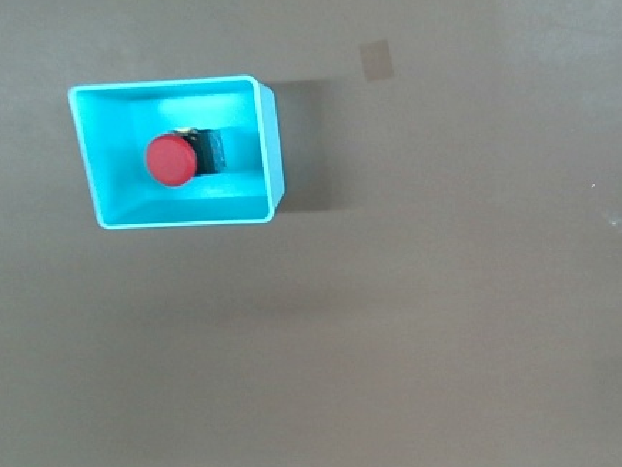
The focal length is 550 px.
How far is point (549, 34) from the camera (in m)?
0.437
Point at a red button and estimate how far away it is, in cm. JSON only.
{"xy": [170, 153], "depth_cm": 41.2}
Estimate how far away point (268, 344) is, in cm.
54.6
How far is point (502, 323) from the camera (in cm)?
52.3
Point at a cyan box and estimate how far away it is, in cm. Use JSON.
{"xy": [119, 117], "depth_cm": 46.2}
